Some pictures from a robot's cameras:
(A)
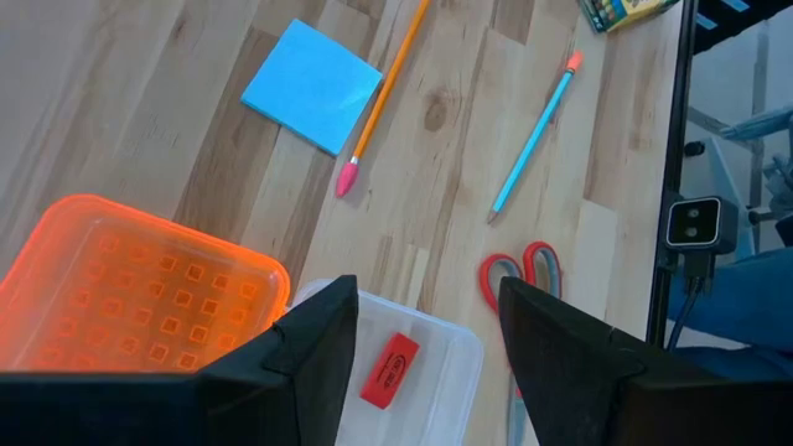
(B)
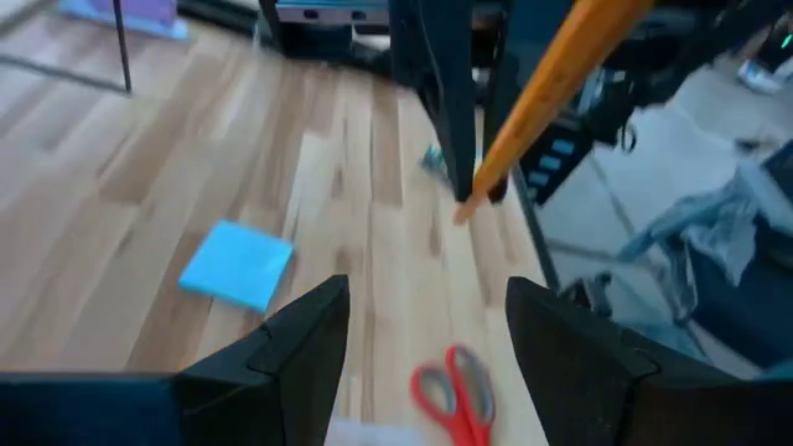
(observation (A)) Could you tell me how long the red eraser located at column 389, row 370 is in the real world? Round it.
roughly 2 inches
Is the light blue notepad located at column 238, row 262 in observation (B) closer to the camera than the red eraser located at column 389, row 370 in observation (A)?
nope
